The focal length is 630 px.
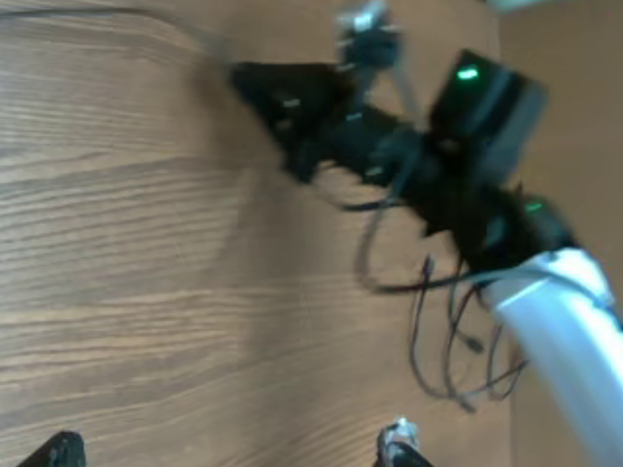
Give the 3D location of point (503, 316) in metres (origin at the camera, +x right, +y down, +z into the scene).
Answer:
(0.127, 0.056, 0.442)

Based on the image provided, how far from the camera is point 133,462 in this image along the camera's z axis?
0.51 m

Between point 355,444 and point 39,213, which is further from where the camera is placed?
point 355,444

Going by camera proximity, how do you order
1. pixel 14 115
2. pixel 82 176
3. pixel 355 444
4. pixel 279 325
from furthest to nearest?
1. pixel 355 444
2. pixel 279 325
3. pixel 82 176
4. pixel 14 115

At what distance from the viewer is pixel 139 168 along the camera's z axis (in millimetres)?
523

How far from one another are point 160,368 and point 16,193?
193 millimetres

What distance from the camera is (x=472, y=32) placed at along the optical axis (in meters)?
0.95

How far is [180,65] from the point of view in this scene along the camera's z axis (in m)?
0.56

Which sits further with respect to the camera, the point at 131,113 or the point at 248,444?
the point at 248,444

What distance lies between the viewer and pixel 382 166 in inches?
19.38

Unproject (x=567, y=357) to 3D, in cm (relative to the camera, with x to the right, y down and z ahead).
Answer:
(16.0, 7.8, 41.6)

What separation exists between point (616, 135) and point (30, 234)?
78.4 cm

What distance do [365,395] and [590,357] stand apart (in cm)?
37.1

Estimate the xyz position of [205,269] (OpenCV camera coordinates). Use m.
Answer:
(-0.098, 0.033, 0.573)

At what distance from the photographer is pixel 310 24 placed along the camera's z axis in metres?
0.69

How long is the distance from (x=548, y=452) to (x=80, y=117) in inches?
33.21

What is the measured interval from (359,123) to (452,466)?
587mm

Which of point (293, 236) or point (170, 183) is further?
point (293, 236)

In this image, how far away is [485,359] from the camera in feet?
3.15

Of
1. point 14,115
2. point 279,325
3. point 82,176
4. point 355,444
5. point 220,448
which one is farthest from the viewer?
point 355,444

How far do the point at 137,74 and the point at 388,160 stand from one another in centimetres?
22.2

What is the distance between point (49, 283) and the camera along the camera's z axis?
1.511 ft

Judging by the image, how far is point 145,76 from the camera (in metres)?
0.53
